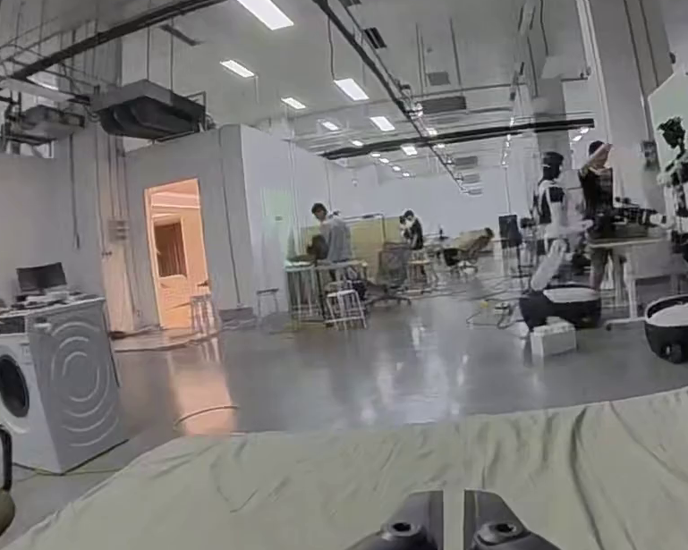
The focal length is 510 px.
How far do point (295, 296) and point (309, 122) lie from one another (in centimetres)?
283.7

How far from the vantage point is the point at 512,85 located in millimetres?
7529

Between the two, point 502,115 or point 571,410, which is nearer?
point 571,410

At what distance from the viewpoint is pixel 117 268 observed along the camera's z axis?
24.650 feet

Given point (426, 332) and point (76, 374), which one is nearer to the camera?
point (76, 374)

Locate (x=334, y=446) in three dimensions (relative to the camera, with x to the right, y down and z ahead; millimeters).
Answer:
(-34, 415, 1200)

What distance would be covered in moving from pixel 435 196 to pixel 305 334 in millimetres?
2974

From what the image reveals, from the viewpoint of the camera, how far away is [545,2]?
6410 mm

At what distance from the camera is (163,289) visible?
768.1 centimetres

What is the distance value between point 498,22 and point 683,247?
630.6 cm

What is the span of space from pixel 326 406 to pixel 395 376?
0.696 m

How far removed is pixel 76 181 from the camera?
23.993 ft

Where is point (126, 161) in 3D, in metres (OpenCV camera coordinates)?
(-3.550, -1.780, 7.734)

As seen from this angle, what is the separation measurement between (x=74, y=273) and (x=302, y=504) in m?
7.599

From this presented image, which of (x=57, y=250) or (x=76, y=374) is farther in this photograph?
(x=57, y=250)

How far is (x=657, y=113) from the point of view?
3.998 m

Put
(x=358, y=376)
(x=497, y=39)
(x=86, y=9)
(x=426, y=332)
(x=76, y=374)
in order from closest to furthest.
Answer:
(x=76, y=374)
(x=358, y=376)
(x=426, y=332)
(x=86, y=9)
(x=497, y=39)

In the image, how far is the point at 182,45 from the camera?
7569 mm

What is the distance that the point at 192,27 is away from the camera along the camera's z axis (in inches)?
283.35

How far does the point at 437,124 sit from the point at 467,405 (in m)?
5.860

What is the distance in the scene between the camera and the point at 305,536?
0.794m

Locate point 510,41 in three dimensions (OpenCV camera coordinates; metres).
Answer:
(2.636, -3.940, 7.604)

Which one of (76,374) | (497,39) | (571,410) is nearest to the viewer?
(571,410)
